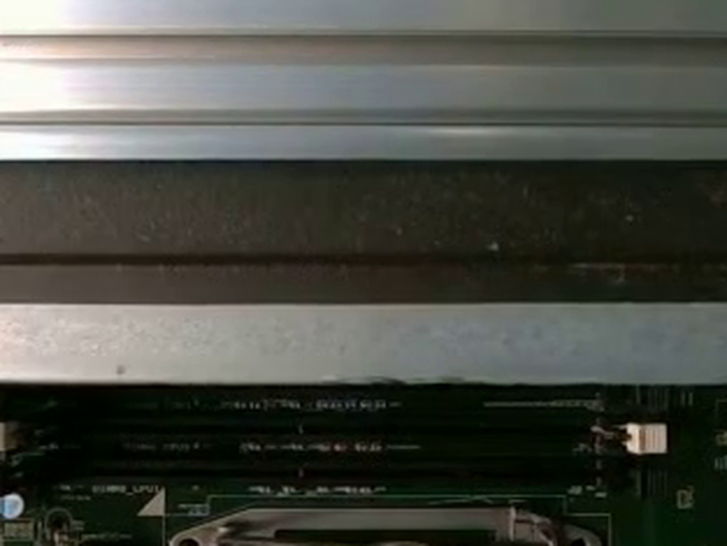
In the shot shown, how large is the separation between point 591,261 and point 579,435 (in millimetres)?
153

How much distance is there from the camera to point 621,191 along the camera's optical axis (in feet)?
0.24

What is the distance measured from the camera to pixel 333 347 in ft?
0.25

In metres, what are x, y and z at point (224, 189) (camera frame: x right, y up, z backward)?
(-0.011, 0.007, -0.076)

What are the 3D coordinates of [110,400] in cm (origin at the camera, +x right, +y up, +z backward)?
(-6.0, -3.0, -22.7)

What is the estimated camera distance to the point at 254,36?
0.26m

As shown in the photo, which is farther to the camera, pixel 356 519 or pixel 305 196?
pixel 356 519

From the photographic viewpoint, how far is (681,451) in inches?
8.67

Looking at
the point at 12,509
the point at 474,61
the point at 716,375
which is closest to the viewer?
the point at 716,375

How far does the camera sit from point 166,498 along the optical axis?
229 mm

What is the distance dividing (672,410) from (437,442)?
57mm

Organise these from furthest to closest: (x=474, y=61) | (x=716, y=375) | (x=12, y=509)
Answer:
1. (x=474, y=61)
2. (x=12, y=509)
3. (x=716, y=375)

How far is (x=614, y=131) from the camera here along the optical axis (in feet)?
0.83

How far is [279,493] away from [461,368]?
15.9cm

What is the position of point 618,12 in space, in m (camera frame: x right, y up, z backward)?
(0.072, 0.073, -0.250)

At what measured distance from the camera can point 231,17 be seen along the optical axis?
260 mm

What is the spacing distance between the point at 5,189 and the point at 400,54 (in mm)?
191

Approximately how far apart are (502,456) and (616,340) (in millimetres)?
151

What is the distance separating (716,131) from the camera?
0.821 feet

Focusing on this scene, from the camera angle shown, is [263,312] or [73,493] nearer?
[263,312]

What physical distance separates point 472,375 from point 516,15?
0.646 ft

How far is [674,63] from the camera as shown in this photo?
250 millimetres

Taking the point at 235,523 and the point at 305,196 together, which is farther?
the point at 235,523
